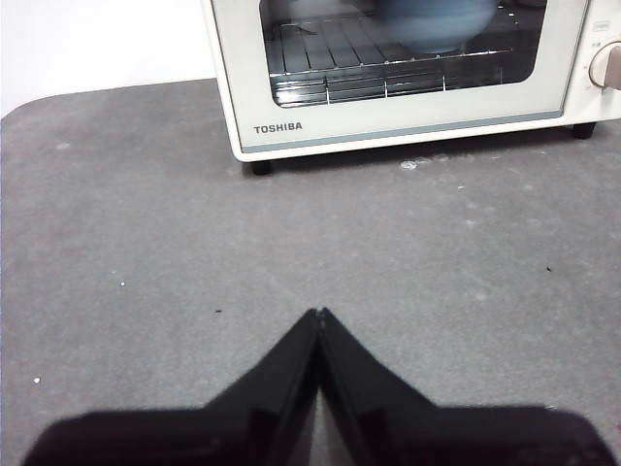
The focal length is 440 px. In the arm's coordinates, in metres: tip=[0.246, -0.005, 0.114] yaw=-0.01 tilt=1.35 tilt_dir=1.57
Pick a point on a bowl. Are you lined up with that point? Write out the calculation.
Bowl: at (437, 21)
Where the gripper would land, going straight down: below the picture
Error right in the picture ~ 0.100 m
Error up in the picture ~ 0.307 m
Picture right, in the arm's axes = (cos(yaw), sin(yaw)) = (cos(-0.01), sin(-0.01)) = (1.000, -0.010)
Picture up, in the arm's axes = (-sin(yaw), cos(yaw)) = (0.010, 1.000)
Move = error right * picture right + error up * picture up = 0.100 * (1.000, -0.010) + 0.307 * (0.010, 1.000) = (0.103, 0.306) m
Target = tip + move = (0.246, -0.005) + (0.103, 0.306) = (0.349, 0.301) m
Length of the move = sqrt(0.103**2 + 0.306**2) = 0.323 m
Lined up (within 0.02 m)? 0.323 >= 0.02, so no
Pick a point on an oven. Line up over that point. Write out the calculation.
Oven: at (408, 79)
Where the gripper would land, going straight down: below the picture
Error right in the picture ~ 0.077 m
Error up in the picture ~ 0.302 m
Picture right, in the arm's axes = (cos(yaw), sin(yaw)) = (cos(-0.01), sin(-0.01)) = (1.000, -0.010)
Picture up, in the arm's axes = (-sin(yaw), cos(yaw)) = (0.010, 1.000)
Move = error right * picture right + error up * picture up = 0.077 * (1.000, -0.010) + 0.302 * (0.010, 1.000) = (0.080, 0.301) m
Target = tip + move = (0.246, -0.005) + (0.080, 0.301) = (0.326, 0.296) m
Length of the move = sqrt(0.080**2 + 0.301**2) = 0.311 m
Already lined up (within 0.02 m)? 0.311 >= 0.02, so no
